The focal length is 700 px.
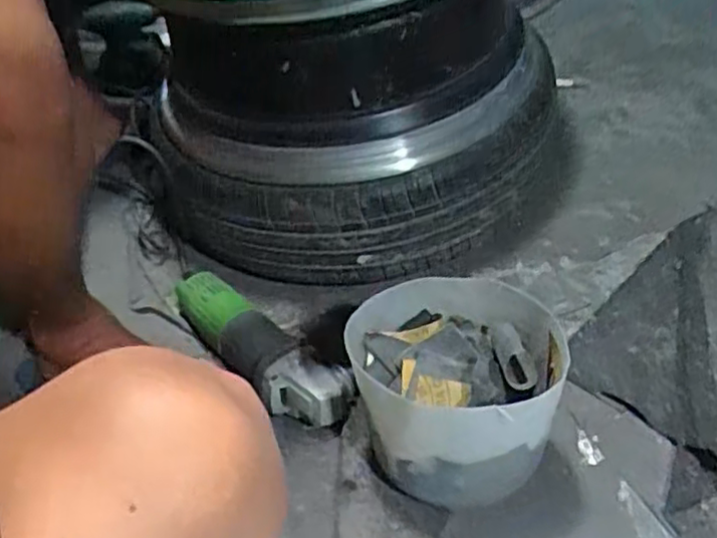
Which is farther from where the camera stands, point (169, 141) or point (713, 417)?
point (169, 141)

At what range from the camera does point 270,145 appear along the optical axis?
2.490 feet

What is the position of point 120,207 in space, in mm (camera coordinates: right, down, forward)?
(-361, -94, 1058)

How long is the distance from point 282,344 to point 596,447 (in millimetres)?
316

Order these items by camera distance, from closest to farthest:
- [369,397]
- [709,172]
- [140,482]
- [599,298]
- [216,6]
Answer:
[140,482] → [369,397] → [216,6] → [599,298] → [709,172]

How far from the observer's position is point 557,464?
62.9 centimetres

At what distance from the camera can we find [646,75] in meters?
0.990

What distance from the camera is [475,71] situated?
2.367ft

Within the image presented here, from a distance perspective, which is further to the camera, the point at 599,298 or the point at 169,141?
the point at 169,141

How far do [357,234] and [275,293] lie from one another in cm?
18.5

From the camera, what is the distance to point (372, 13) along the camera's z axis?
1.975 feet

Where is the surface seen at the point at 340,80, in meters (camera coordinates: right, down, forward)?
(-0.018, -0.193, 0.715)

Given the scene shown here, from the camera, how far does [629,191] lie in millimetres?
870

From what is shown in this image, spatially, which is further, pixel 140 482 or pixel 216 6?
pixel 216 6

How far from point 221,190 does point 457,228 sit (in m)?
0.278

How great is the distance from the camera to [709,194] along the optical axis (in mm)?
838

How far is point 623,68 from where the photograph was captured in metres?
0.989

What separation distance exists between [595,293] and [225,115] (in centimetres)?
45.0

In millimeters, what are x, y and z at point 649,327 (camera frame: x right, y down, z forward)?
(302, 61, 724)

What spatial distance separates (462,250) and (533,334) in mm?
224

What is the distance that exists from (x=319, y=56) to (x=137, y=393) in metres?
0.494

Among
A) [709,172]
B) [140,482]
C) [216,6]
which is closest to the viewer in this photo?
[140,482]

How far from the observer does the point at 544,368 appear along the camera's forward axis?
56.4cm
